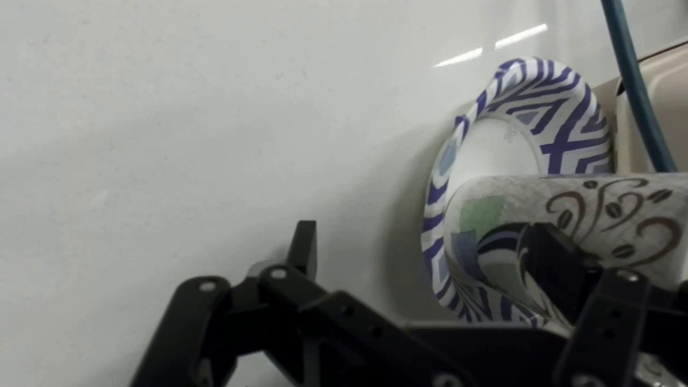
Question: the depth at the counter @ x=161, y=107?
Answer: About 0.147 meters

Question: Guess how far the bowl @ x=500, y=144 is from the lens.
Answer: About 0.235 meters

Question: the camera and the cup @ x=597, y=209 more than 0.2 meters apart? Reply YES or NO.
Answer: NO

Question: What distance is the spot at x=230, y=20 from the camera at?
Answer: About 0.153 meters

